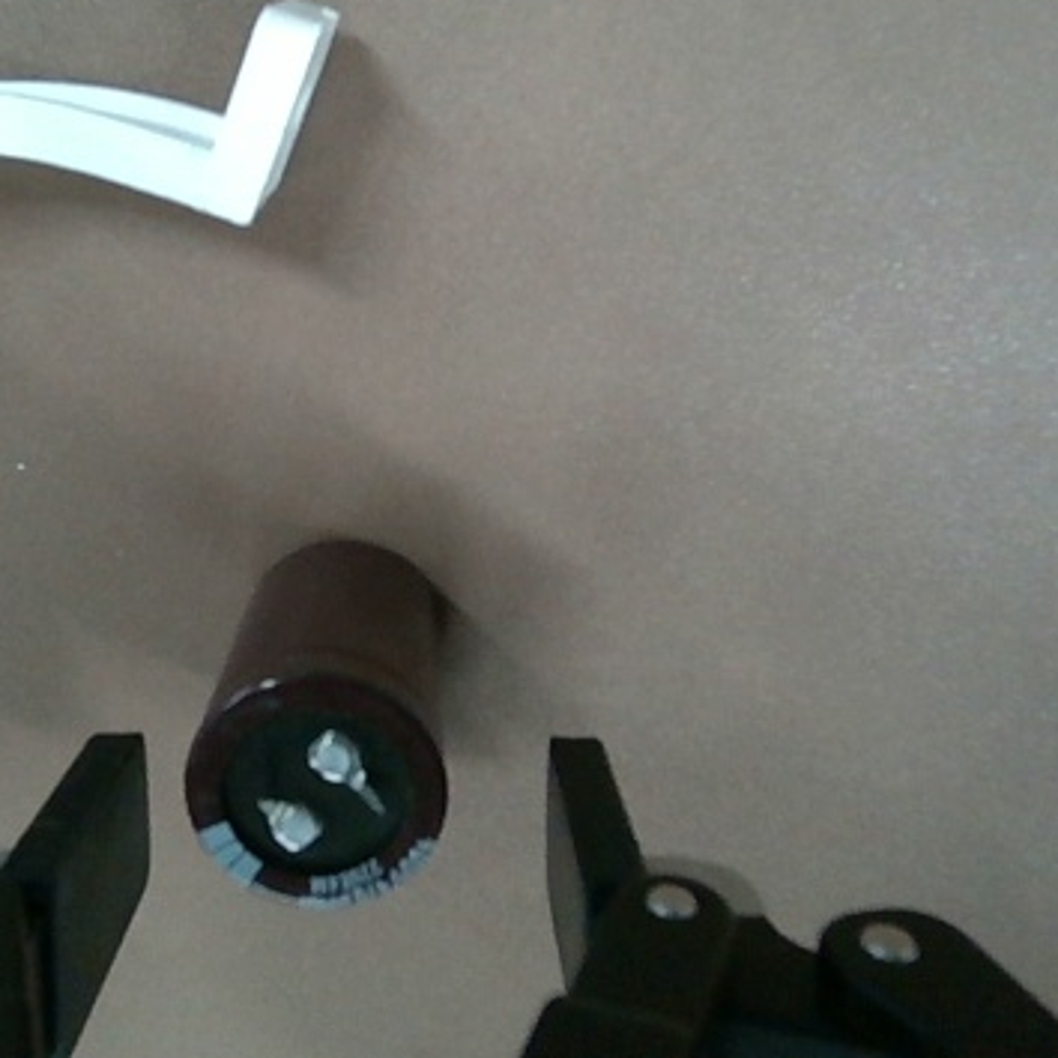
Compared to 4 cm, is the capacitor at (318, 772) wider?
no

